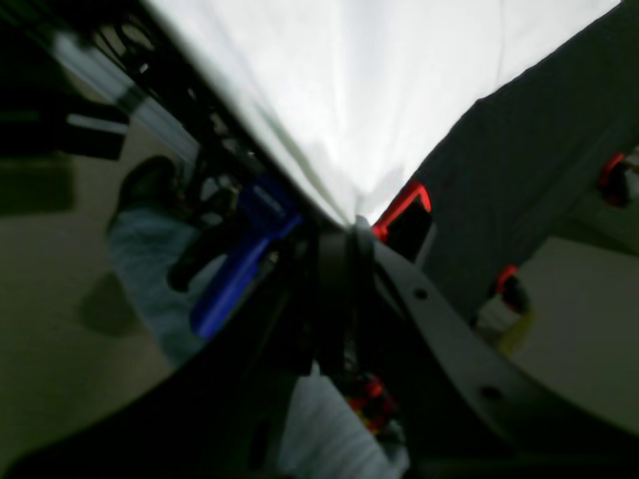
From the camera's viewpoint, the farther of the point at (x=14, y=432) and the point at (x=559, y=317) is the point at (x=559, y=317).
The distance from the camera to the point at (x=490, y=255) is 405 mm.
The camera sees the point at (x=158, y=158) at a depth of 753 mm.
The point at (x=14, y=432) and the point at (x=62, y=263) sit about 482 mm from each other.
